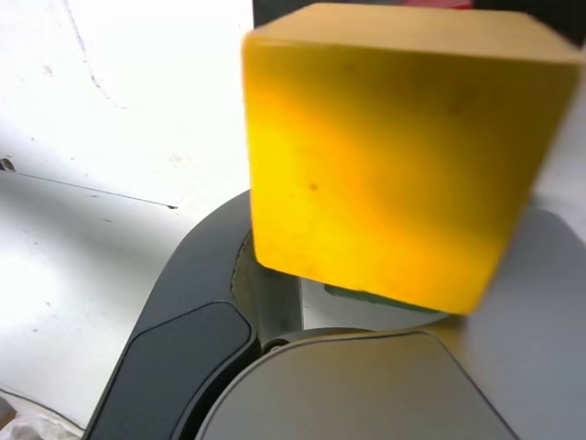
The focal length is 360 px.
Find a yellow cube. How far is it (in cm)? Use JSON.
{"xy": [401, 123], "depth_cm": 4.5}
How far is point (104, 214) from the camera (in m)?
0.21
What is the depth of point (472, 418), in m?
0.05
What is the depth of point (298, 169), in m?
0.05
